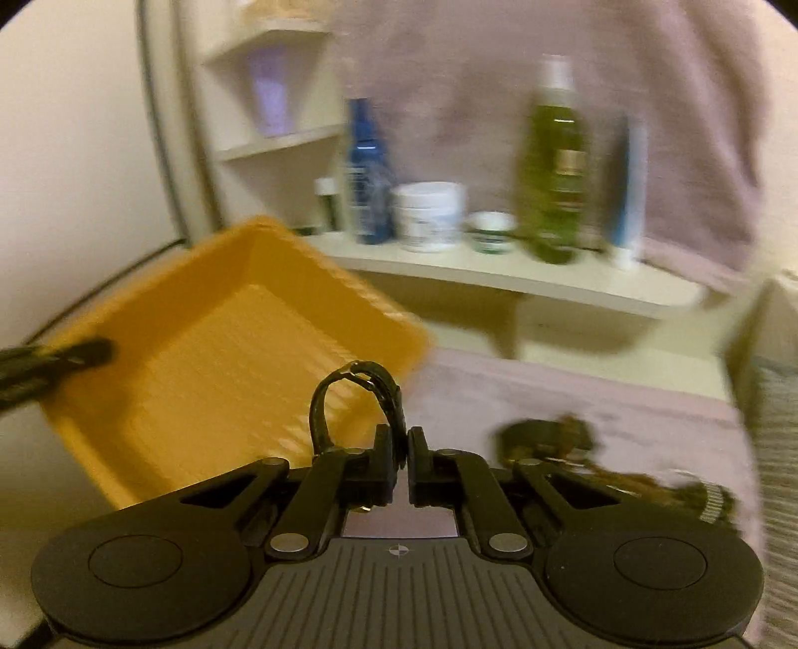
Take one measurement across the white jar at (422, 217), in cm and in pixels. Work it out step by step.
True size ≈ 6.3 cm
Endpoints: (396, 217), (463, 217)
Size in pixels = 463 − 396 = 67 px
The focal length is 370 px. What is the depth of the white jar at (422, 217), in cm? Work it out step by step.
Depth = focal length × true size / size in pixels = 370 × 6.3 / 67 = 34.8 cm
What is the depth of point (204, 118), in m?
0.334
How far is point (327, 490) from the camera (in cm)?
7.3
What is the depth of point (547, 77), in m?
0.227
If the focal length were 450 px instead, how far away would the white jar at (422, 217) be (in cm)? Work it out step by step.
Depth = focal length × true size / size in pixels = 450 × 6.3 / 67 = 42.3 cm
